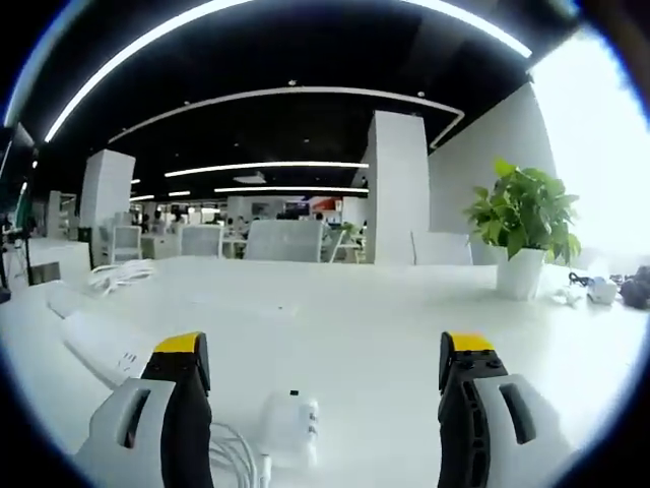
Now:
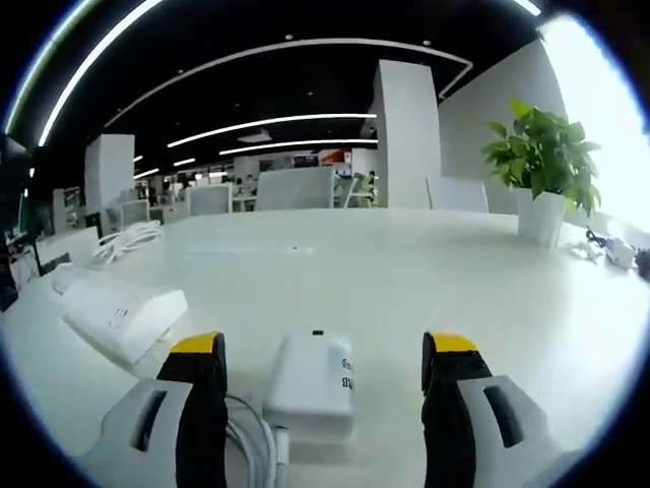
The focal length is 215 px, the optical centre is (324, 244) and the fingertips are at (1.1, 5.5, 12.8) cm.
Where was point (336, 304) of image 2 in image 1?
[315, 366]
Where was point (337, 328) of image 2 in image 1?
[314, 388]
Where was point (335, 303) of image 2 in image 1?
[314, 365]
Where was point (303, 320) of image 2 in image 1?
[285, 379]
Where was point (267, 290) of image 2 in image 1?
[254, 348]
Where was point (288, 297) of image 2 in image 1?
[273, 356]
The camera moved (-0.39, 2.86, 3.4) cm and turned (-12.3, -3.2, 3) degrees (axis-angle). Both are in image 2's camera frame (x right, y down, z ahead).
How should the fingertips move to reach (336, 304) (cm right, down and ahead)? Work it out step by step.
Same point in image 1: (315, 366)
Lens distortion: too large to triangulate
Estimated depth ≈ 21.2 cm
Right of the camera ≈ 1.3 cm
Down from the camera ≈ 6.1 cm
Offset = (right, down, depth) - fingertips = (1.3, 6.1, 21.2) - (1.1, 5.5, 12.8) = (0.2, 0.6, 8.4) cm
Is that point where the fingertips would close? no
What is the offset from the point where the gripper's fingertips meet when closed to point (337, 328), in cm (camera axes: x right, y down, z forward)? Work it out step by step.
Same point in image 1: (314, 388)
Lens distortion: too large to triangulate
Estimated depth ≈ 17.3 cm
Right of the camera ≈ 1.2 cm
Down from the camera ≈ 7.2 cm
Offset = (right, down, depth) - fingertips = (1.2, 7.2, 17.3) - (1.1, 5.5, 12.8) = (0.1, 1.7, 4.5) cm
Is that point where the fingertips would close? no
